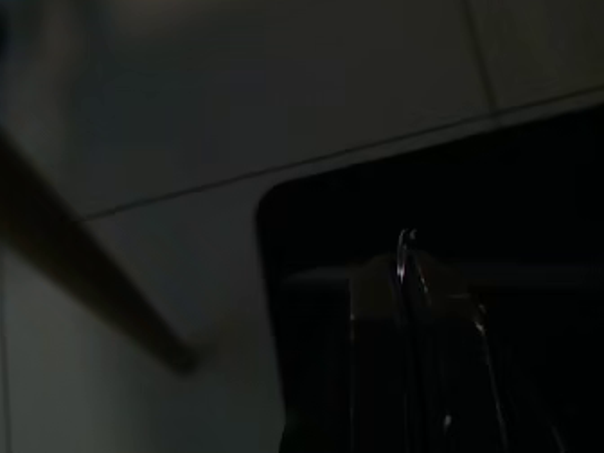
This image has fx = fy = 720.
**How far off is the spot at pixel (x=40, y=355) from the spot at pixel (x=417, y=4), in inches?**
They're about 22.2 in apart.

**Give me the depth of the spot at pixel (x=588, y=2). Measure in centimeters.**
76.1 cm.

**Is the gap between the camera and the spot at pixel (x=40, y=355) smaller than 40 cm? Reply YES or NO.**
NO.

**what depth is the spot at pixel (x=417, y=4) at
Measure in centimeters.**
That's 80.1 cm.

